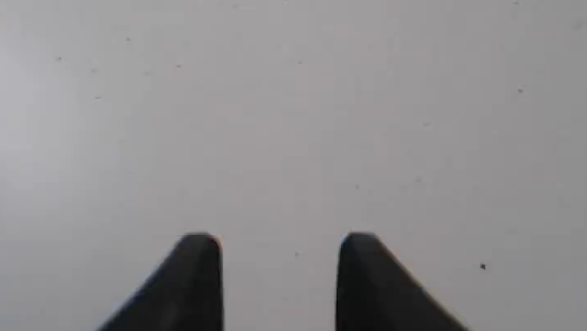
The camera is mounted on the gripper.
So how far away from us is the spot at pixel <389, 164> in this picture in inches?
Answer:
around 11.5 inches
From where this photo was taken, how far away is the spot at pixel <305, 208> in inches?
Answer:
around 11.6 inches
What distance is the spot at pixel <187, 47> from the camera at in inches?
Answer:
around 12.4 inches
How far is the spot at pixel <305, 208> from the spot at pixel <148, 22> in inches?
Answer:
around 4.2 inches
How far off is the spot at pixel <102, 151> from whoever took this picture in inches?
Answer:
around 12.2 inches
